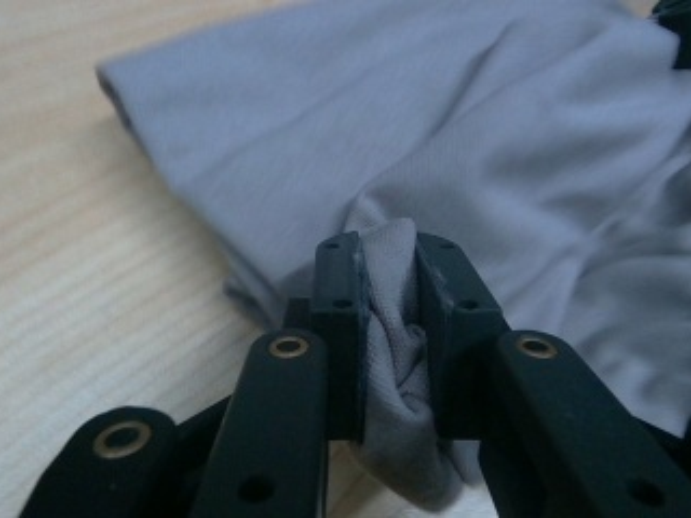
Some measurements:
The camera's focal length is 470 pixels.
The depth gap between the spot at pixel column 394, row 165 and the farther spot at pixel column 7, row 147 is 23 millimeters.
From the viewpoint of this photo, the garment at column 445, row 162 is 125 millimeters away.
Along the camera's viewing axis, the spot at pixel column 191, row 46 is 144 millimeters out.
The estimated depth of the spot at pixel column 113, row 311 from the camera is 130 millimeters.
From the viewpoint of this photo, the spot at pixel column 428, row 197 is 121 millimeters away.
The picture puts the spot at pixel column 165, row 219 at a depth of 148 millimeters.
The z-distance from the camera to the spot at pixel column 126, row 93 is 125 millimeters.
